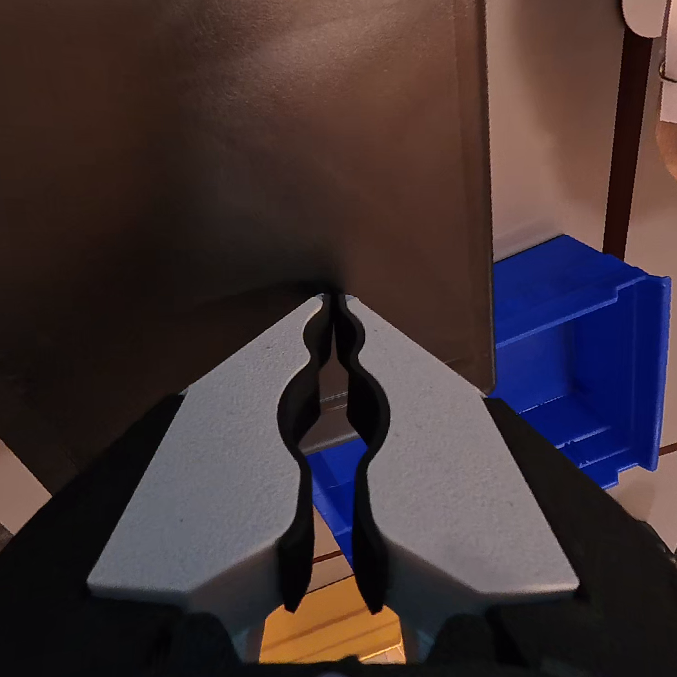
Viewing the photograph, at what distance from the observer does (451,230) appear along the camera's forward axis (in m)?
0.150

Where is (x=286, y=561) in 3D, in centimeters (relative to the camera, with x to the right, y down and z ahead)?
(-0.7, 3.1, 7.2)

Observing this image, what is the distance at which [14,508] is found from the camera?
46.6 centimetres

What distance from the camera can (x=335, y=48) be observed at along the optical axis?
117mm

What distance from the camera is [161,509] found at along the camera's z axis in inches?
2.87

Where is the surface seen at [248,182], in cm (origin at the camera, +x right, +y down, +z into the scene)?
(-2.3, -3.9, 13.0)

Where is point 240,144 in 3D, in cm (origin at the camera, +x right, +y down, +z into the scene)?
(-2.4, -4.7, 12.5)

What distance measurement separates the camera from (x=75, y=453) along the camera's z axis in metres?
0.167

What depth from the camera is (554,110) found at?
359mm

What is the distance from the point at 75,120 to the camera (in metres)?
0.114

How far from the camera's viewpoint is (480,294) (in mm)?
166

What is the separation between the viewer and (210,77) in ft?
0.378
